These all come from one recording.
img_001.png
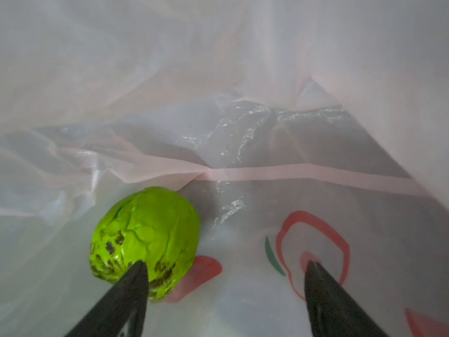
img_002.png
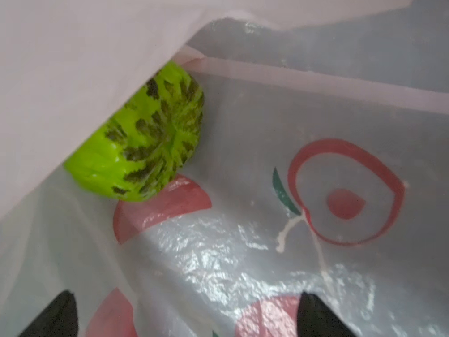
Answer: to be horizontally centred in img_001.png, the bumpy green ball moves right.
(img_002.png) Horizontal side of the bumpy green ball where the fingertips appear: right
